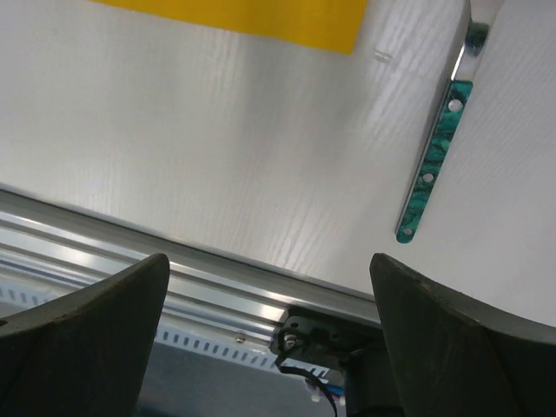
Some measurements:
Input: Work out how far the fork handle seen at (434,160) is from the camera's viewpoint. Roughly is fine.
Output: The camera sees the fork handle seen at (434,160) at a depth of 20 centimetres.
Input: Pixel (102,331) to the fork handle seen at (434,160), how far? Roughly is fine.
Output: The real-world distance between pixel (102,331) and the fork handle seen at (434,160) is approximately 19 centimetres.
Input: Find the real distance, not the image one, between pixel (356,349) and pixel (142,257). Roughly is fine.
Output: The straight-line distance between pixel (356,349) and pixel (142,257) is 21 centimetres.
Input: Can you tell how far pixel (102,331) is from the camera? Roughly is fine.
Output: From the viewpoint of this photo, pixel (102,331) is 9 centimetres away.
